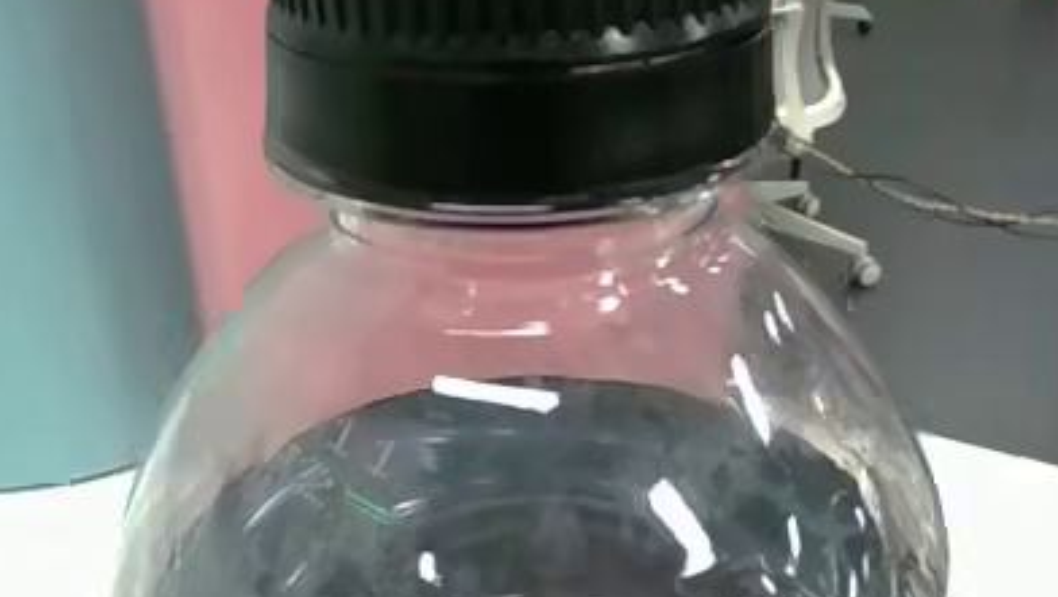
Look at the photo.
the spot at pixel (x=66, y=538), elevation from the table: 0 cm
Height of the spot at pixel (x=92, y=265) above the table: 7 cm
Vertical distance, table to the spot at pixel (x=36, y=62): 13 cm
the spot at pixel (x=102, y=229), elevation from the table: 8 cm
